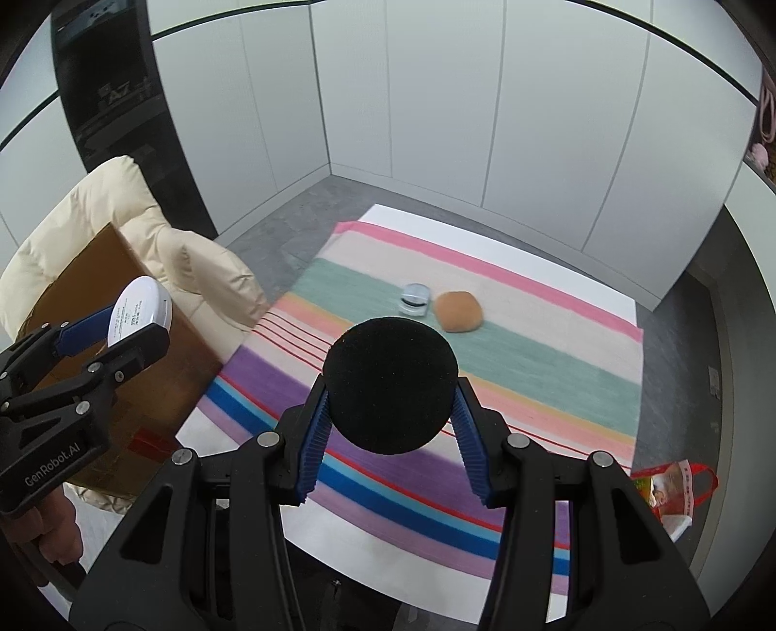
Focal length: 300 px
**Question:** What distance separates the cream padded jacket near (x=211, y=286) from the tan cushion-shaped sponge near (x=456, y=309), in centimetres? Leave out the unit.
**Answer:** 38.7

**Question:** How wide must the gripper open to fit around the tan cushion-shaped sponge near (x=456, y=309), in centimetres? Leave out the unit.
**Answer:** 6.5

**Question:** How far is the cream padded jacket near (x=211, y=286) from me, looking through this camera, in centimetres? Leave out the unit.
**Answer:** 43.1

